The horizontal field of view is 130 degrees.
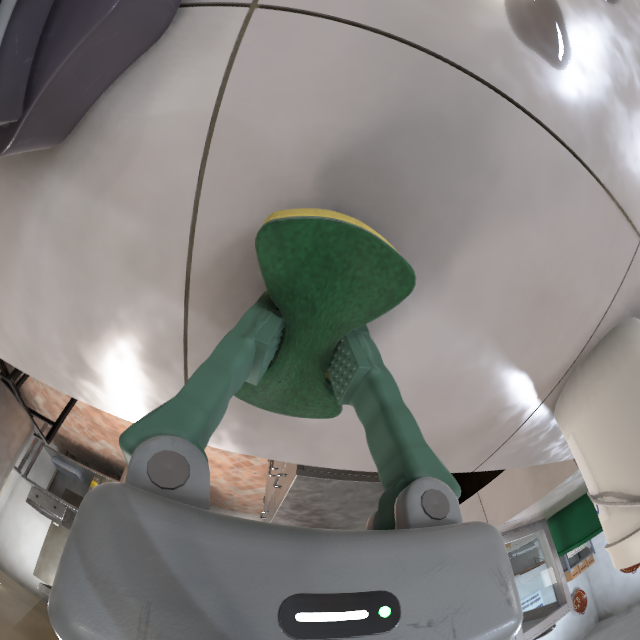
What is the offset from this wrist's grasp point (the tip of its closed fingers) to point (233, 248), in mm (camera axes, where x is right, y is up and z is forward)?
(-40, 38, 5)

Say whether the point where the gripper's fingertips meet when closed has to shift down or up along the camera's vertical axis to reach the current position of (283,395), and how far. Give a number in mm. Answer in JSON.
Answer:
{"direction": "down", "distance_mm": 36}

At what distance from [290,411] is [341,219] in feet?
0.320

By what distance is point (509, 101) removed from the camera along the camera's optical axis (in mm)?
95

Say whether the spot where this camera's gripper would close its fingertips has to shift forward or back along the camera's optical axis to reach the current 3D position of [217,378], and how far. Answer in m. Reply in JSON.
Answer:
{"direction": "back", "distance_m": 0.060}

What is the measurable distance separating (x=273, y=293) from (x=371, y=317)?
3.9 centimetres

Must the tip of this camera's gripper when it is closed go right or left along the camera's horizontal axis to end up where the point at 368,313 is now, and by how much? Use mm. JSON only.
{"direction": "right", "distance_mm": 24}

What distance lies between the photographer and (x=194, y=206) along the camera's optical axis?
0.422 ft

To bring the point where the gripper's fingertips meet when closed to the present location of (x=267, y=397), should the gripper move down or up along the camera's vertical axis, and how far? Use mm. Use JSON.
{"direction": "down", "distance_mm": 37}

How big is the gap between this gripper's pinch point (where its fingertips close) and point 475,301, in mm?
106

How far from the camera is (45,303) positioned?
0.499ft

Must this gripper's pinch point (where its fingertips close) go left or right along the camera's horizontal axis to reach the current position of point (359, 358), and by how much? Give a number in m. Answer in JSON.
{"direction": "right", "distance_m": 0.020}

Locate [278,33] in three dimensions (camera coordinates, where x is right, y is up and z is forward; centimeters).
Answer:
(-1.9, 13.3, 8.2)

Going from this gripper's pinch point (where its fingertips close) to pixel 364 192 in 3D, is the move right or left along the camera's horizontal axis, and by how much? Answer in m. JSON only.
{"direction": "right", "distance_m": 0.027}

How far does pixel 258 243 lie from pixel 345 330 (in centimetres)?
4.7

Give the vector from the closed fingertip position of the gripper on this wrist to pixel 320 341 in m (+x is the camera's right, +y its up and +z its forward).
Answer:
(0.006, -0.008, -0.021)

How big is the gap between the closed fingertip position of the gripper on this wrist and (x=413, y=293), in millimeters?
64

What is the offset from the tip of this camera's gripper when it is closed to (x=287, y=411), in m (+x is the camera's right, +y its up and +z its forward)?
(-0.011, -0.047, 0.006)

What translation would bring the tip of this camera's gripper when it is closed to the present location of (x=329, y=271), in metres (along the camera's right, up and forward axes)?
(0.009, 0.018, -0.035)

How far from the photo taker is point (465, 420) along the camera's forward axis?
223 mm
